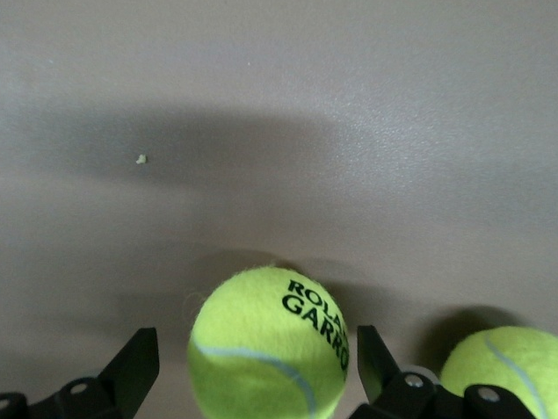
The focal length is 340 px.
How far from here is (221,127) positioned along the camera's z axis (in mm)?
157

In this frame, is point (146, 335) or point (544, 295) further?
point (544, 295)

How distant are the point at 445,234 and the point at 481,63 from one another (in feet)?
0.26

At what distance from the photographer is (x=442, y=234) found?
0.16 meters

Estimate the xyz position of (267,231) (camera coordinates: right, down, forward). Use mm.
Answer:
(-6, 11, 166)

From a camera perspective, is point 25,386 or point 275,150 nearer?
point 275,150

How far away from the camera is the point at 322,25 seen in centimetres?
14.9

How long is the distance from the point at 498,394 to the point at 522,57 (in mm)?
140

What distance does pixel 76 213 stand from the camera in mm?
166

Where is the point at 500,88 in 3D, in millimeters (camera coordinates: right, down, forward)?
(100, -55, 152)

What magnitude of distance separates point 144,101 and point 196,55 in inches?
1.25

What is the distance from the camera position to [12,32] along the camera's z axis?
0.15m

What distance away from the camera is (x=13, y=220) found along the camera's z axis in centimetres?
16.7

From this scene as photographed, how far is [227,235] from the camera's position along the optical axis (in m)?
0.17

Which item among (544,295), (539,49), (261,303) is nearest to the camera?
(261,303)

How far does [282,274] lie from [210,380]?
0.05 m

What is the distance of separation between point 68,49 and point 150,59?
0.124 ft

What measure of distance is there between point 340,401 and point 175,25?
0.668 ft

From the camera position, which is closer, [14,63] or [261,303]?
[261,303]

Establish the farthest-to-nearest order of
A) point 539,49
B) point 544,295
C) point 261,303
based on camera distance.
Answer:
point 544,295 → point 539,49 → point 261,303

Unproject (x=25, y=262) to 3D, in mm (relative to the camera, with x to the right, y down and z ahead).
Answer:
(-128, 27, 171)

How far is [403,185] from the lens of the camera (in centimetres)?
16.0

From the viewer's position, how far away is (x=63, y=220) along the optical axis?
0.547ft
